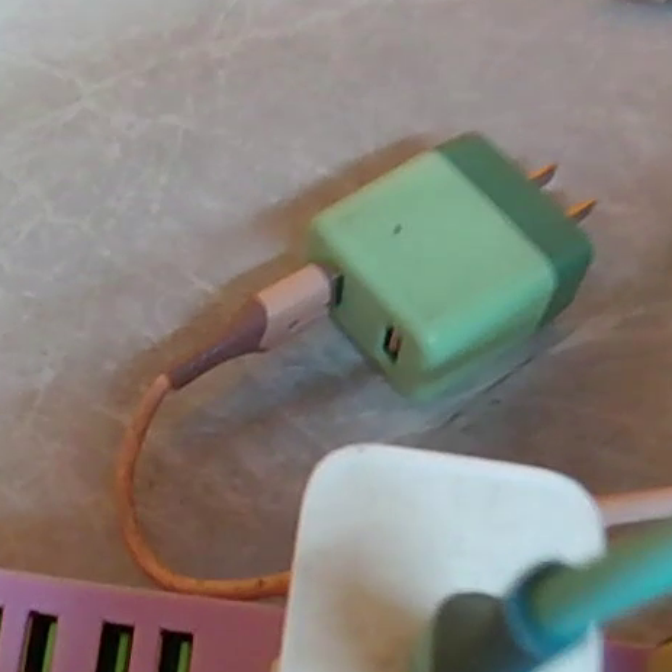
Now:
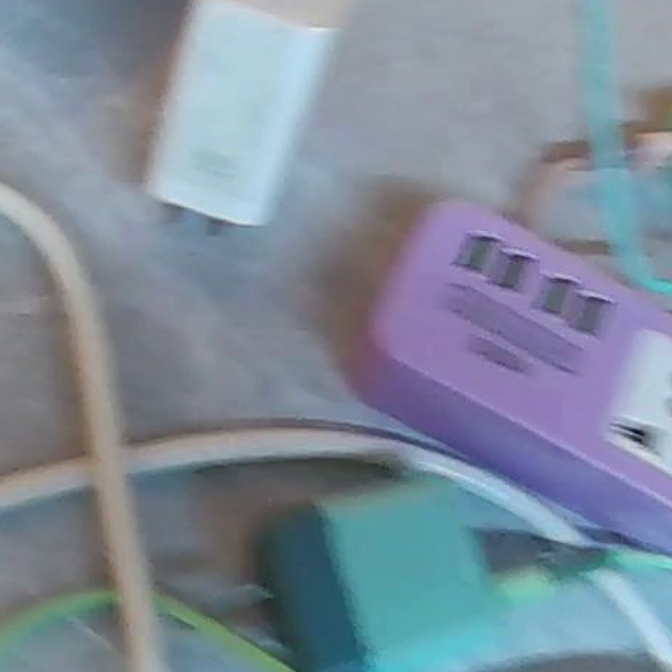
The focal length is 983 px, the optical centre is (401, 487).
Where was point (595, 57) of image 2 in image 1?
[195, 208]
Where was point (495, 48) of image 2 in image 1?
[50, 273]
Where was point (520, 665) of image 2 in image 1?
out of view
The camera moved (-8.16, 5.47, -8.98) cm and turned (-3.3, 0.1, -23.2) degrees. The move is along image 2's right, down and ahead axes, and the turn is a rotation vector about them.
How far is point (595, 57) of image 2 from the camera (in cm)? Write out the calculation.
Match in image 1: (195, 208)
Lens distortion: too large to triangulate
Estimated depth: about 30.1 cm
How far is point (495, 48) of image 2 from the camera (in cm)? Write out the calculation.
Match in image 1: (50, 273)
Lens distortion: too large to triangulate
Estimated depth: about 29.0 cm
